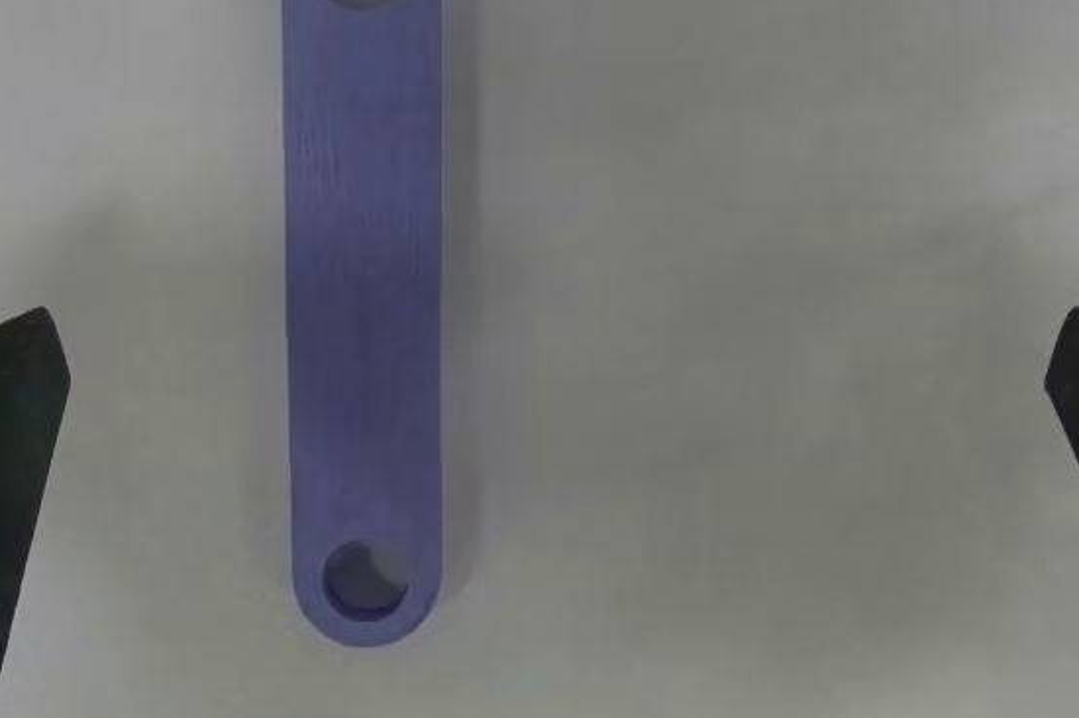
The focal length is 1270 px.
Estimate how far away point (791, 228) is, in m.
0.16
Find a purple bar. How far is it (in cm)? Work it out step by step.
Location: (365, 269)
Edges: (284, 269), (439, 267)
Apparent size = sqrt((439 - 284)^2 + (269 - 267)^2) = 155 px
Real size ≈ 1.8 cm
Depth = focal length * real size / apparent size = 1270 * 1.8 / 155 = 14.7 cm
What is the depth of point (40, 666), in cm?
16.2
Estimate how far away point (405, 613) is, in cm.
15.2
